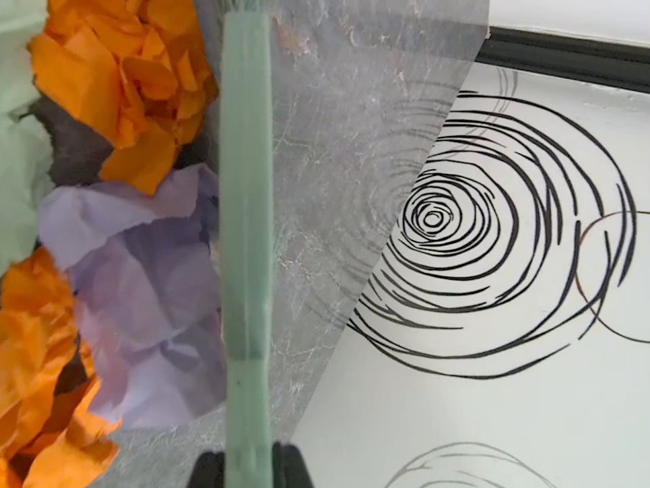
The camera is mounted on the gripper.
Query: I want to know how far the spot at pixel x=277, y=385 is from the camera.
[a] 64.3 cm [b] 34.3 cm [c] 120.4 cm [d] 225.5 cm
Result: [b]
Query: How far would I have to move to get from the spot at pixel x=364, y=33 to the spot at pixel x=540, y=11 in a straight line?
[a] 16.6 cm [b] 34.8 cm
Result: [b]
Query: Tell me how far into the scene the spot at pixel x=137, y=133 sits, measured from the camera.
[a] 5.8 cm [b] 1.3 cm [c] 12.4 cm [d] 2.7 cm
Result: [c]
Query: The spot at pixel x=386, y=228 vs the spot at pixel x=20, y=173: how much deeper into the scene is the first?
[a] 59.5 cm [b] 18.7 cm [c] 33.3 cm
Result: [c]
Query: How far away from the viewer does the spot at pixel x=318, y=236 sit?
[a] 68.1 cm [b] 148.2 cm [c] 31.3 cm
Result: [c]
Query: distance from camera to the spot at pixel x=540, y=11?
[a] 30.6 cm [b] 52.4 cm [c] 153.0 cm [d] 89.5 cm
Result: [b]
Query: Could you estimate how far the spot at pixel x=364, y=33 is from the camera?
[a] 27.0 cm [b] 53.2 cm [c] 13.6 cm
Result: [a]
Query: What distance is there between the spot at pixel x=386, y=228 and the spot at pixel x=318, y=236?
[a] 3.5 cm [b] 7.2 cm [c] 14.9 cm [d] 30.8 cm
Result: [c]
